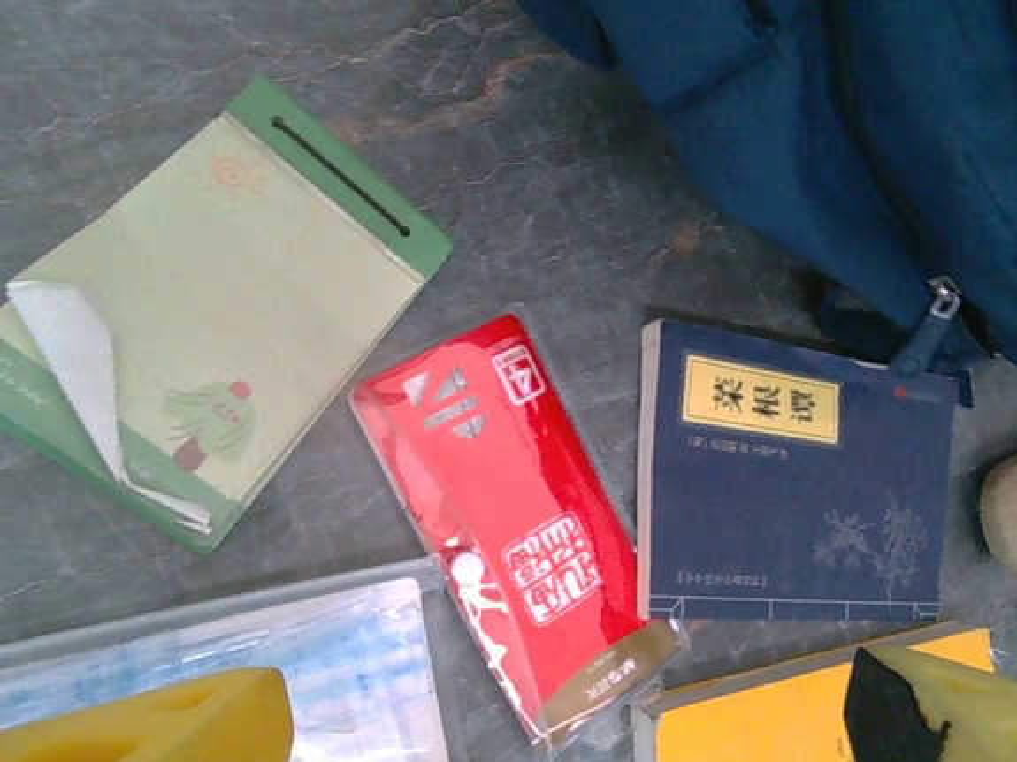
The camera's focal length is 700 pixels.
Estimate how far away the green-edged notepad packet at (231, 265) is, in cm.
23.9
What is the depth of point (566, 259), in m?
0.31
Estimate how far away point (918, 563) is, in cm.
36.4
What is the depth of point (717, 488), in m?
0.31
